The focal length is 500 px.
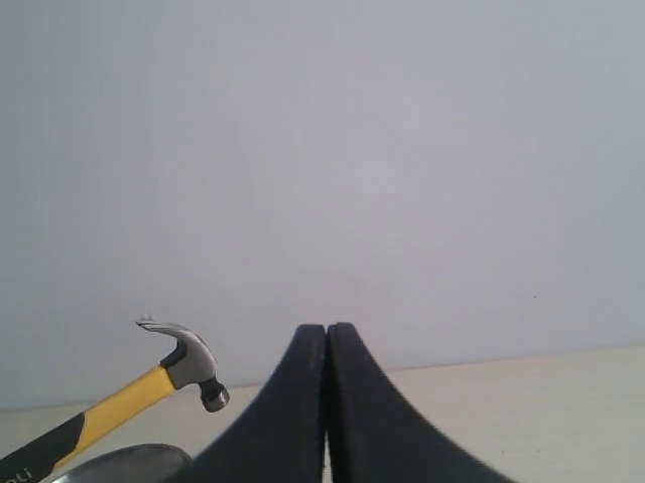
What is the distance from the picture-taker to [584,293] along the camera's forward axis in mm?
618

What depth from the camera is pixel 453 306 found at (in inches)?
25.71

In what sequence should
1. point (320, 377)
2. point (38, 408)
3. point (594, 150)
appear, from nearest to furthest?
point (320, 377) < point (594, 150) < point (38, 408)

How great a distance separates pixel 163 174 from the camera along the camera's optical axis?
674 mm

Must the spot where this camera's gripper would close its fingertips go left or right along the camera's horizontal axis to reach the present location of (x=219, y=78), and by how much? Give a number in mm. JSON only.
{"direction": "left", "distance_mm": 129}

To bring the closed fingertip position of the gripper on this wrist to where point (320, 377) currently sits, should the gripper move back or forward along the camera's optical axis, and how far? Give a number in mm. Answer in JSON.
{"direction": "back", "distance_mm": 29}

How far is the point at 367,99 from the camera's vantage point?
598mm

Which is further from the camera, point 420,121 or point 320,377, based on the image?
point 420,121

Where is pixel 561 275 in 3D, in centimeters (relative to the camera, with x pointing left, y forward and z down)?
(-29.7, 61.7, 6.6)

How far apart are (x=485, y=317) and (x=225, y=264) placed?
14.06 inches

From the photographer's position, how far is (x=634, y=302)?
61.0cm

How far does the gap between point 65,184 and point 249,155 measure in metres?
0.276

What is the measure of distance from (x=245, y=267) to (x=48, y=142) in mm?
320

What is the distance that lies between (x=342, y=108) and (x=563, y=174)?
10.71 inches

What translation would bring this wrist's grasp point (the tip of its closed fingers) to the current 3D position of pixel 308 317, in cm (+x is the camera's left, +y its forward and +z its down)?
(1.9, 57.6, 10.1)

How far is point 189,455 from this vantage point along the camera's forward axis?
59.8 cm

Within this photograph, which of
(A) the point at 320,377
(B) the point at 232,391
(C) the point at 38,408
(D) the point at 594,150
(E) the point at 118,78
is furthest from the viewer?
(C) the point at 38,408

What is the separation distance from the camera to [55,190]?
27.96 inches

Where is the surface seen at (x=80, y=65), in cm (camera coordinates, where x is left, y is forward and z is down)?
(31.3, 65.1, -20.3)

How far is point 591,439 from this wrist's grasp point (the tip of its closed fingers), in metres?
0.474

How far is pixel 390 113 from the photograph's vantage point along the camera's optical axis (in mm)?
599

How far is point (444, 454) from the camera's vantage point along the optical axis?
67 mm

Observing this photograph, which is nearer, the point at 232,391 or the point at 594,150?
the point at 594,150

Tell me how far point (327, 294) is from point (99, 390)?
0.415 meters

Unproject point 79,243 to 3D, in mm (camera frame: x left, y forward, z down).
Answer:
(352, 729, 31)

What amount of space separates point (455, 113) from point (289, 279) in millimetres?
305

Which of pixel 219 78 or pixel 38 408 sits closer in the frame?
pixel 219 78
